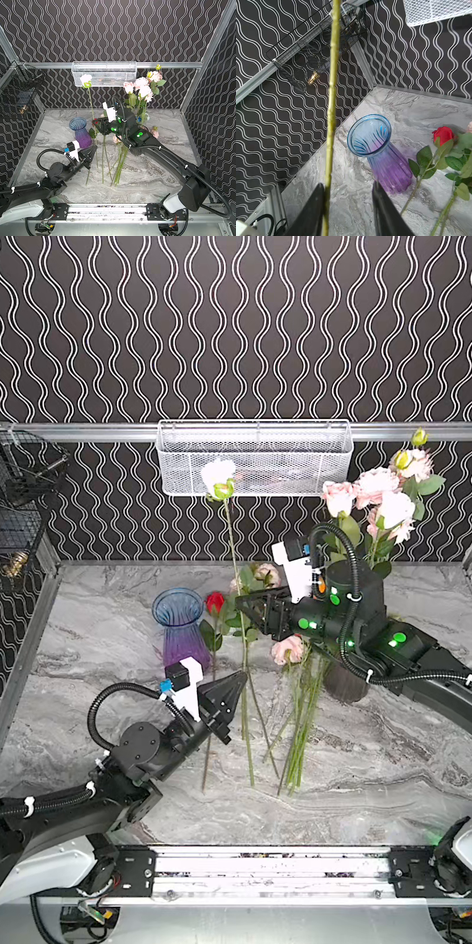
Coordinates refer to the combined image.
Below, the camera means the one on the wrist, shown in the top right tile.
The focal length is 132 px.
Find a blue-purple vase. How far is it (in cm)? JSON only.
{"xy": [389, 165], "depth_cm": 30.4}
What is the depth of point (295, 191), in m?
0.57
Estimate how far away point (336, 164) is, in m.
0.55
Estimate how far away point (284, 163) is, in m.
0.64
